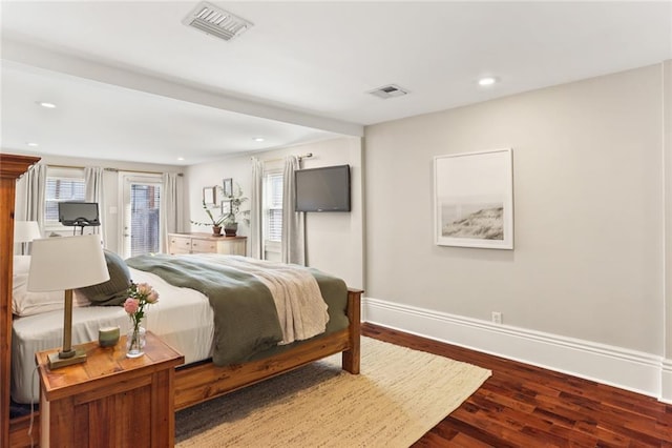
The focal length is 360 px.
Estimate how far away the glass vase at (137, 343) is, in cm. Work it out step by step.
Endpoints: (140, 325), (135, 358)
True size ≈ 15.7 cm
Size in pixels = √((140 - 135)² + (358 - 325)²) = 33 px
Depth = focal length × true size / size in pixels = 360 × 15.7 / 33 = 171.3 cm
